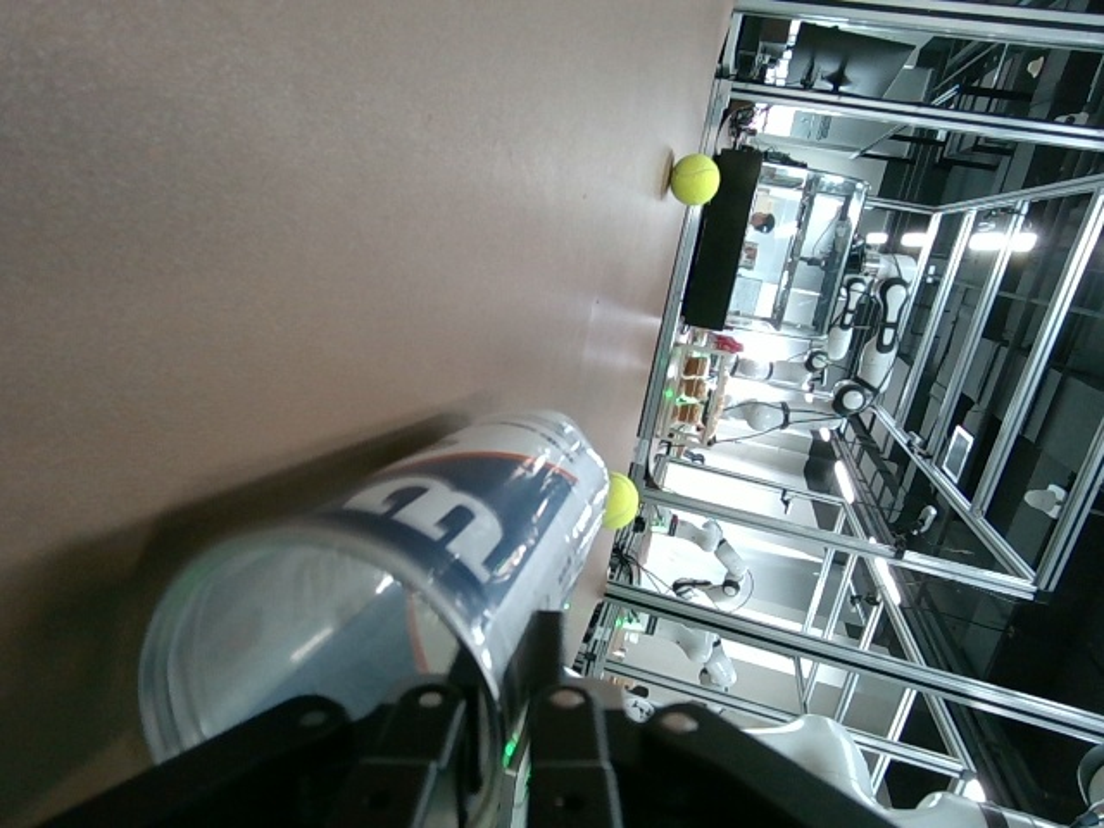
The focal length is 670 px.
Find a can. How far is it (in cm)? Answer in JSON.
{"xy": [357, 595], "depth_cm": 19.3}
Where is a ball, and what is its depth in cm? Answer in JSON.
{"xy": [696, 176], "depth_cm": 88.7}
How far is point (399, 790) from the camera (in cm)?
8.7
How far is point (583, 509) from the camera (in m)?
0.21
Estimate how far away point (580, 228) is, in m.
0.46
